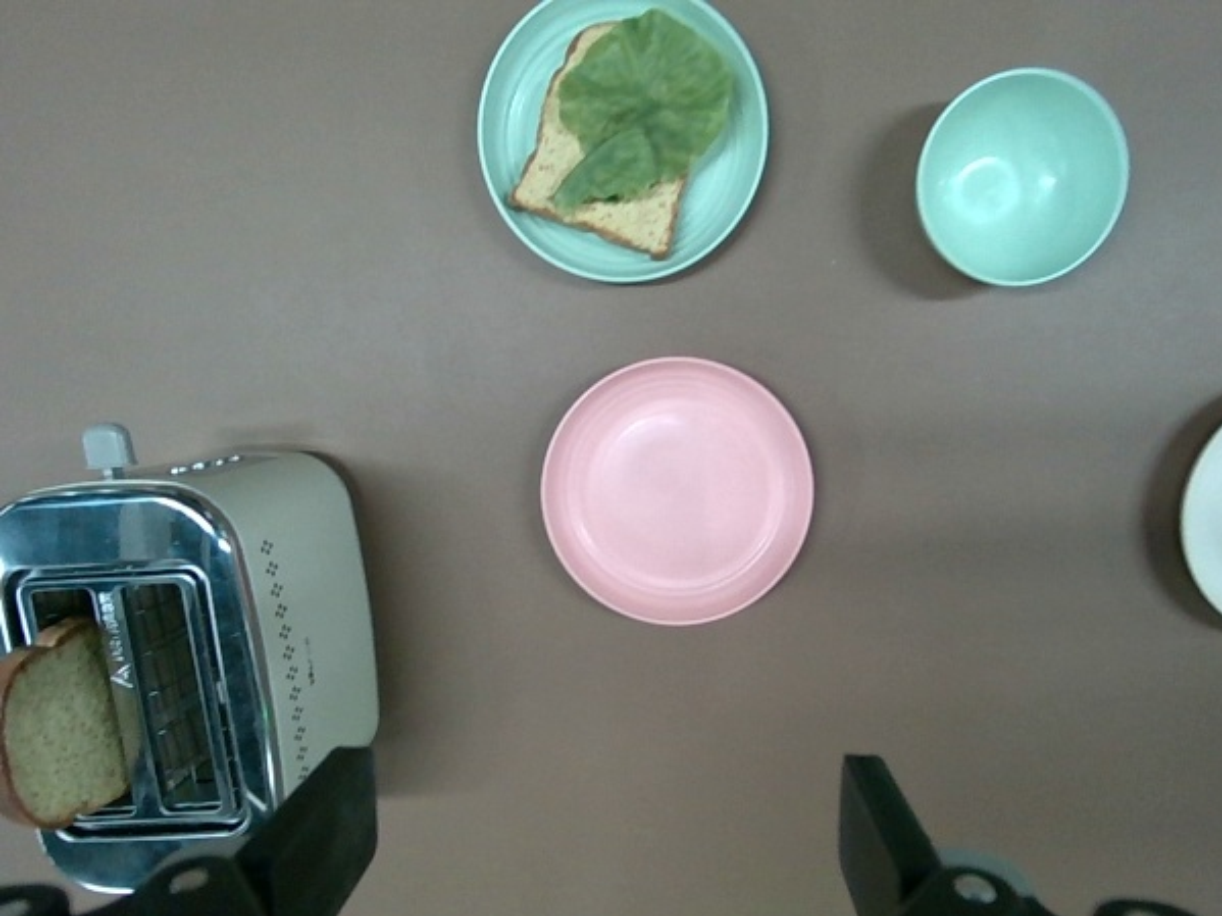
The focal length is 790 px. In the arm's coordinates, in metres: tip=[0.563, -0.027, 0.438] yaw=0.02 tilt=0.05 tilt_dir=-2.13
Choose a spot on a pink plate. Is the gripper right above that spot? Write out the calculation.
Pink plate: at (678, 494)
Spot straight below the gripper: (662, 503)
Offset right in the image ≈ 0.012 m
Offset up in the image ≈ 0.007 m
Image right, in the arm's axes = (cos(yaw), sin(yaw)) = (cos(0.02), sin(0.02)) = (1.000, 0.020)
Image up, in the arm's axes = (-sin(yaw), cos(yaw)) = (-0.020, 1.000)
Move = offset right × image right + offset up × image up = 0.012 × (1.000, 0.020) + 0.007 × (-0.020, 1.000) = (0.012, 0.007) m
Goal = tip + move = (0.563, -0.027) + (0.012, 0.007) = (0.575, -0.020) m
Distance to move = √(0.012² + 0.007²) = 0.014 m
Lined up (within 0.02 m)? 0.014 < 0.02, so yes
